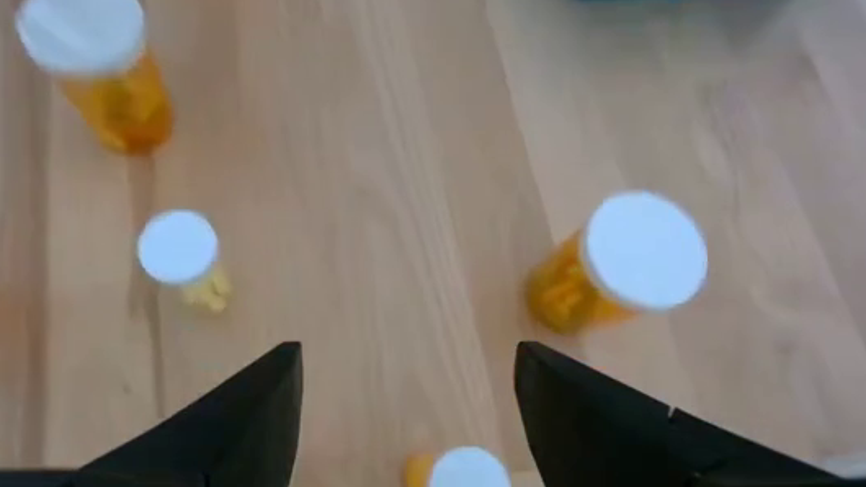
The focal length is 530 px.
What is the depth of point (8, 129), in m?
0.25
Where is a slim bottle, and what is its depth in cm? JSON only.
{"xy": [80, 15], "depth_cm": 19.8}
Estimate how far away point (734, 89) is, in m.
0.29
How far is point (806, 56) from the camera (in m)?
0.31
